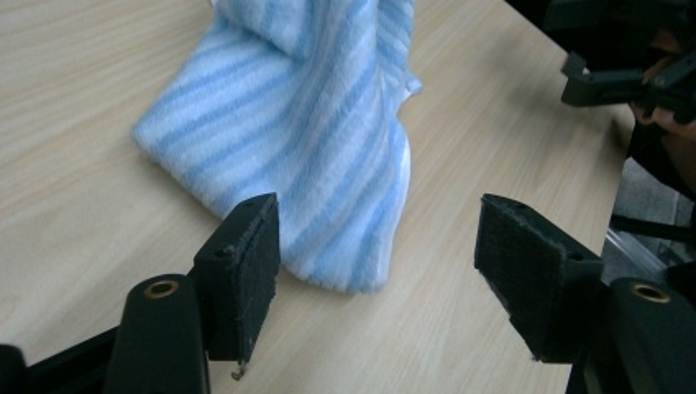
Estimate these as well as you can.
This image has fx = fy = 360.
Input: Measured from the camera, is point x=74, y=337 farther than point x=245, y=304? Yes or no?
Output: Yes
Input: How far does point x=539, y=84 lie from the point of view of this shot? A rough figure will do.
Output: Around 34cm
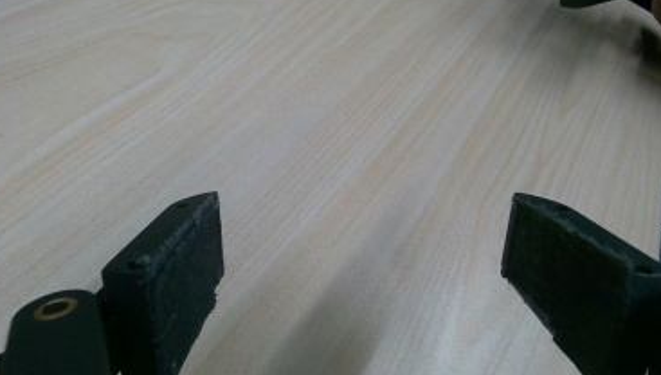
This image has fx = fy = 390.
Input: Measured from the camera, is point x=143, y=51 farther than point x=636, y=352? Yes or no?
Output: Yes
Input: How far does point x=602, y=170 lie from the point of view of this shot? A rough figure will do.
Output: Around 21cm
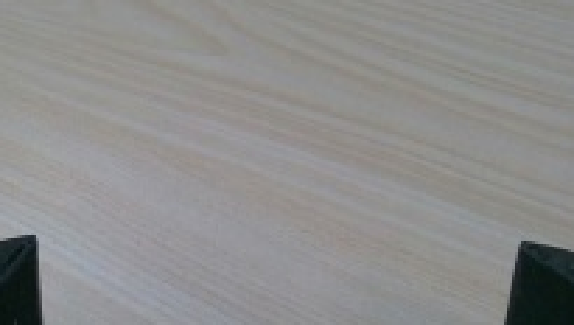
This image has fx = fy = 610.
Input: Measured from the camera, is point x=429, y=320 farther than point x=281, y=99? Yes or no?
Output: No
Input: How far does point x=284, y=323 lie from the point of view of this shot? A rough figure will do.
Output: Around 15cm
